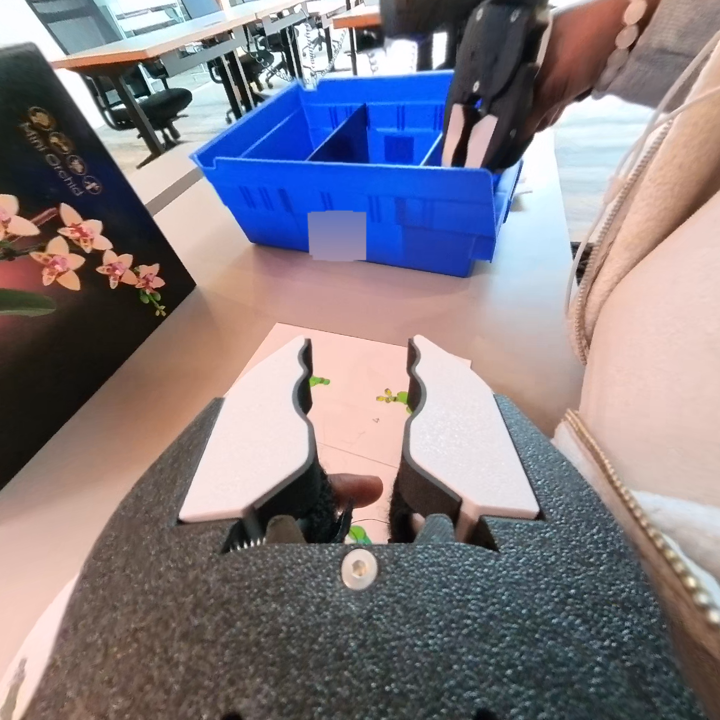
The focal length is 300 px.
Estimate the camera's range to the surface at (625, 74). Give it in cm.
=> 22.3 centimeters
Estimate the distance that separates the surface at (438, 299) and the surface at (45, 447). Give it in cm.
=> 33.8 centimeters
depth from camera for the surface at (441, 335)
Give it in cm.
=> 25.1 centimeters
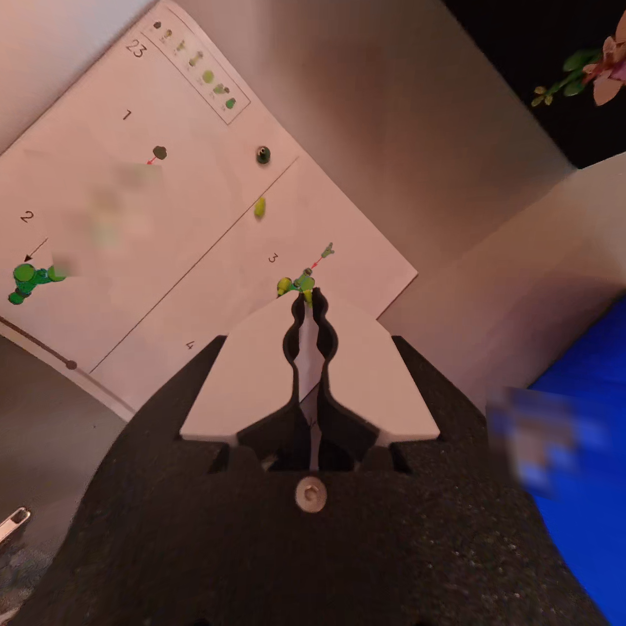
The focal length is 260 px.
Estimate the camera's range to the surface at (87, 63). Give it in cm.
=> 13.0 centimeters
Estimate the distance that separates the surface at (469, 73) and the surface at (87, 63). Give it in cm.
=> 20.6 centimeters
depth from camera for the surface at (290, 424)
Give it in cm.
=> 7.2 centimeters
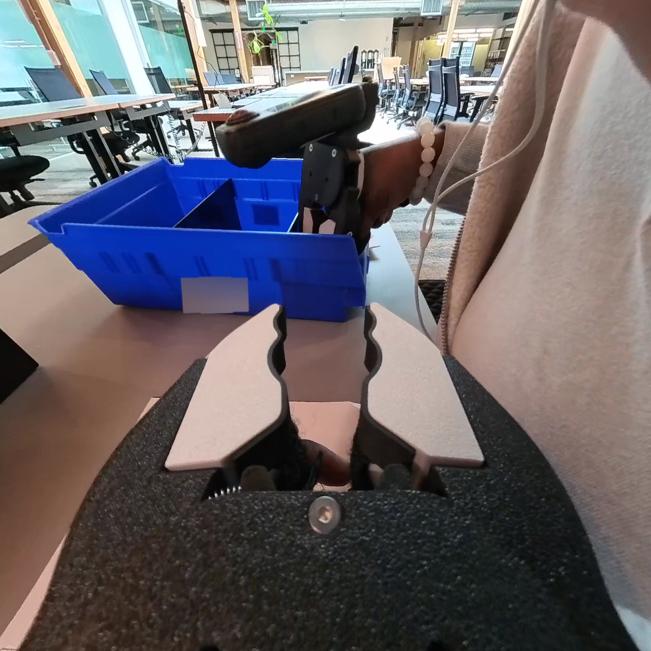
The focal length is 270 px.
Estimate the camera's range to the surface at (20, 34). Give it in cm.
=> 344.1 centimeters
Estimate the distance that separates the surface at (271, 111) and the surface at (380, 510). Give it in cm.
=> 23.0 centimeters
depth from camera for the surface at (453, 25)
Give it in cm.
=> 495.1 centimeters
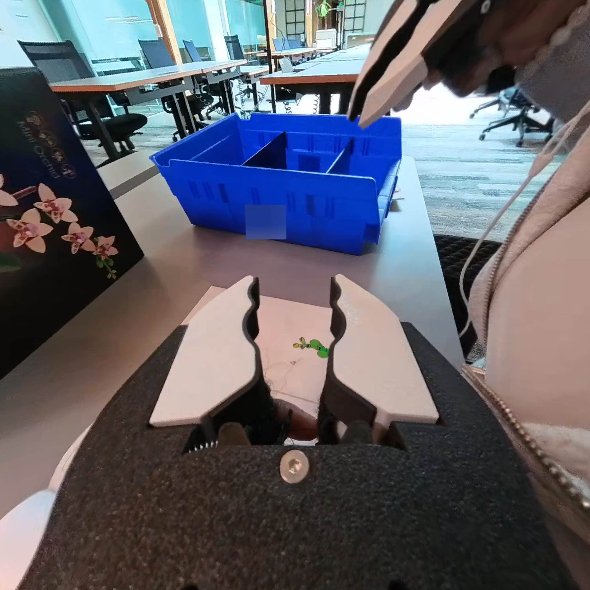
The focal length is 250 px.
Estimate the camera's range to the surface at (444, 126). Give it in cm.
=> 328.4 centimeters
Estimate the distance that separates the surface at (253, 578) and the surface at (444, 126). Give it in cm.
=> 444.2 centimeters
depth from camera for the surface at (81, 331)
Give it in cm.
=> 24.8 centimeters
